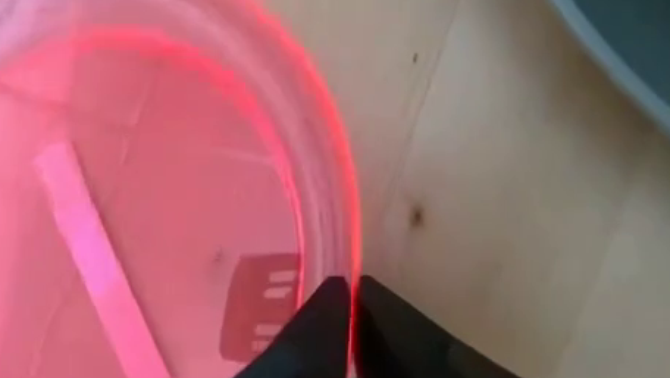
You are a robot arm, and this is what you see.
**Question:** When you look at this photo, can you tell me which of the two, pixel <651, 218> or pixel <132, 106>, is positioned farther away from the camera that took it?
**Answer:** Pixel <132, 106> is further away.

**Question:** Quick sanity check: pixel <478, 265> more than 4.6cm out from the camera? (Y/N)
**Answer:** Y

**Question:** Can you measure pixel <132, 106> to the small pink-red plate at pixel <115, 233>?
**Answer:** About 3.6cm.

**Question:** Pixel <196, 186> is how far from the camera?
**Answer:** 12.5cm, roughly.

